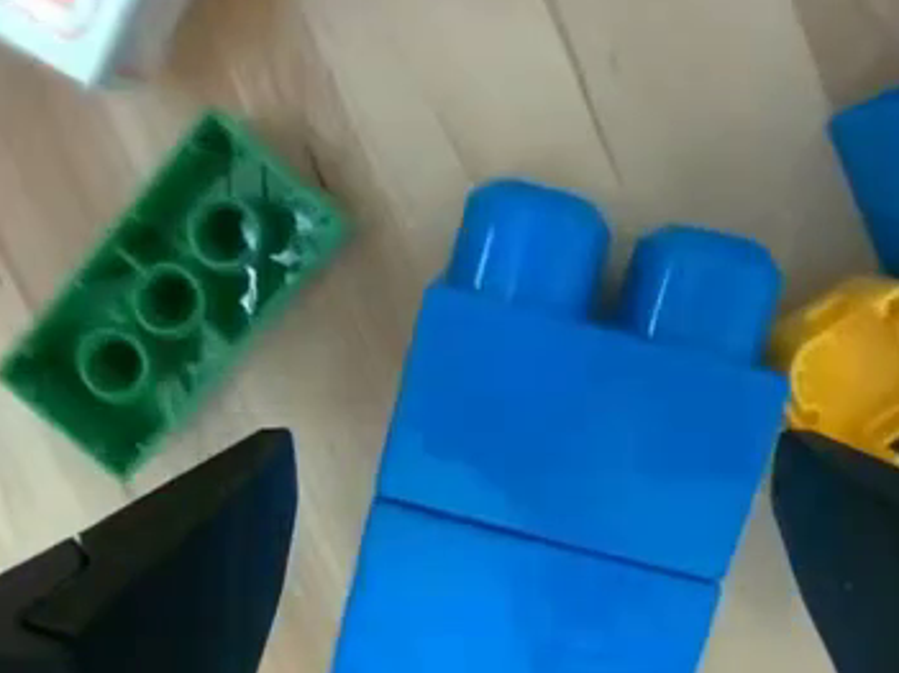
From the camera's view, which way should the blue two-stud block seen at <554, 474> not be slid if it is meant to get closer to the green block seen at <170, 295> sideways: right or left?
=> Right
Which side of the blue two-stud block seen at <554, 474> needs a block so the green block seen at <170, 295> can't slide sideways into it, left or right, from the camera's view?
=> Left
